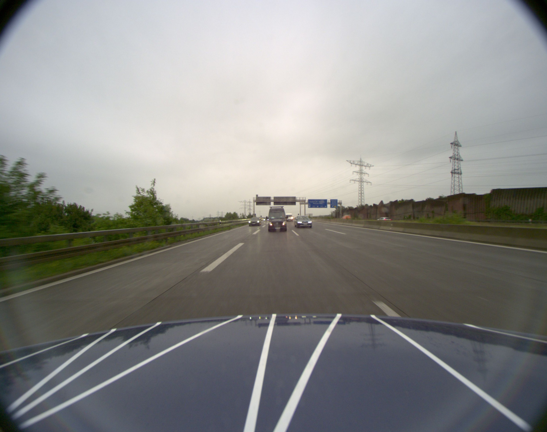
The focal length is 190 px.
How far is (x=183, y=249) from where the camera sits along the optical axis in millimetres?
10475

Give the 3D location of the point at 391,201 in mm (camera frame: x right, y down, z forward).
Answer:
(32159, -4495, 52795)

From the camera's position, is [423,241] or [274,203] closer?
[423,241]

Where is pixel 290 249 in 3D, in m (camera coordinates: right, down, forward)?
(0.81, 1.59, 9.62)

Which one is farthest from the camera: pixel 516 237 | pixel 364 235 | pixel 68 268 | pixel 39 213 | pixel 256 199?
pixel 256 199

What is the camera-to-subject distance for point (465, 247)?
9.19 m

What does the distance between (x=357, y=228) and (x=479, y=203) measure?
79.6 feet

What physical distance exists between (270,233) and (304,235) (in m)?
3.72

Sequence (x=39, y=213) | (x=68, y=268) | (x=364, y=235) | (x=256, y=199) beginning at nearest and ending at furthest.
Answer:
(x=68, y=268)
(x=39, y=213)
(x=364, y=235)
(x=256, y=199)

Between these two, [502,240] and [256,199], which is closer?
[502,240]

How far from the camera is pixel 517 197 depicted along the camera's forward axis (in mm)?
25052

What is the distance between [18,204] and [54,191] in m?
1.69

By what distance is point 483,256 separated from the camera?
719 cm

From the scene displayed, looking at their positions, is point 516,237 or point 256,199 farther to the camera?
point 256,199

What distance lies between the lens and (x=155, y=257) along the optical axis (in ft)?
27.8

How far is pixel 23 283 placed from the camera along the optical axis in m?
4.84

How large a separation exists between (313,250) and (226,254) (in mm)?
4102

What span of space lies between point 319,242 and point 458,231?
25.3ft

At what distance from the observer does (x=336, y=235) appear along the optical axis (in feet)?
49.7

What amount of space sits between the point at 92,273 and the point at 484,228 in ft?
57.4

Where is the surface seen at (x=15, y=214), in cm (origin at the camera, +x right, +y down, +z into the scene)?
(-1094, -14, 812)

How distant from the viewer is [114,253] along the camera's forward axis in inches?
314

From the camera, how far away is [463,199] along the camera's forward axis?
106ft
